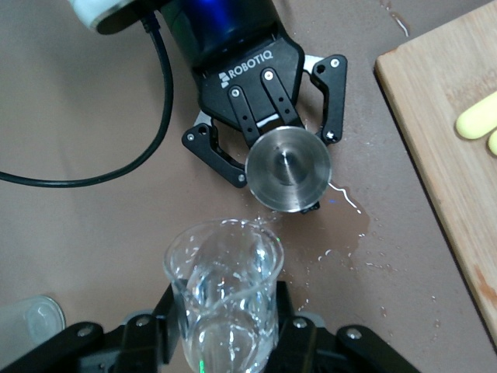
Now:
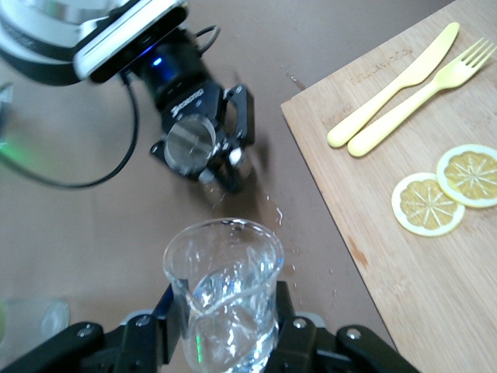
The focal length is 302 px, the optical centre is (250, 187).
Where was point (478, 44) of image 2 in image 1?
out of view
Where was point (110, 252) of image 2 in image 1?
[110, 244]
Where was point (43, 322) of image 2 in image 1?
[29, 337]
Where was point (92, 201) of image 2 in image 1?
[69, 169]
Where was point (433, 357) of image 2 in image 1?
out of view
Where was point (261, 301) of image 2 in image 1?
moved
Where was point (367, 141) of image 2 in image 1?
out of view
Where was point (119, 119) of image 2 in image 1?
[94, 43]
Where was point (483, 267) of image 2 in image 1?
out of view
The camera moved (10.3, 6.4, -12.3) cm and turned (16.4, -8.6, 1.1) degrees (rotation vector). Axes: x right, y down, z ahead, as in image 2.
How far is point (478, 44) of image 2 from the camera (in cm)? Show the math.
Match in image 1: out of view, so can't triangulate
Depth: about 28.9 cm
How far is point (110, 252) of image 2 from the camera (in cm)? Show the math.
Match in image 1: (110, 244)
Lens distortion: small
Corrected for the turn = (110, 244) rotated by (-16.4, 8.6, -1.1) degrees = (153, 338)
Disparity in y = 338 - 252 = 86 px
Pixels from centre = 338 - 187 = 151 px
Depth = (focal length * move down - pixels from centre * move ahead) / disparity = (302 * 6.4 - 151 * (-12.3)) / 86 = (1932.8 - (-1857.3)) / 86 = 3790.1 / 86 = 44.1 cm
